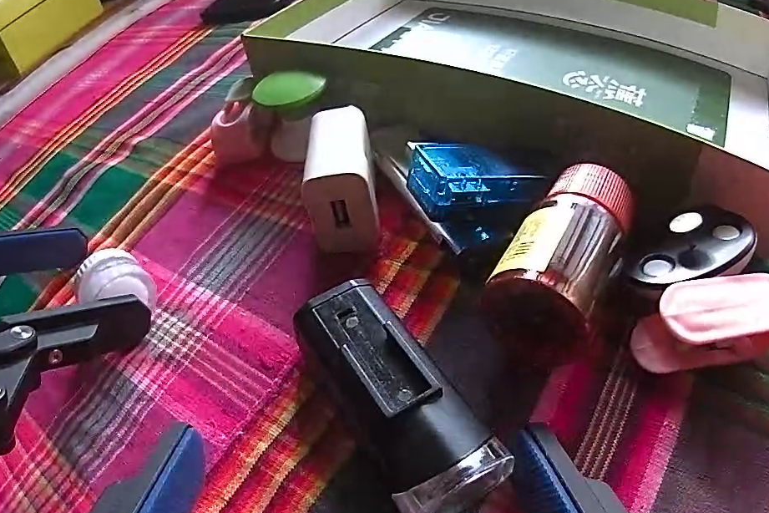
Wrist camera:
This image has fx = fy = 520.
Suppose a toss meant for the pink clip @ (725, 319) hit the white charger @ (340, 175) instead. Did it go wide to the right or left of the target, as seen by the camera? Left.
Suppose the image is mirrored so that its left and right trade places. Is the pink clip then on the right or left side? Left.
Does a band rising from the image's bottom edge touch the pink clip before it touches the white charger? Yes.
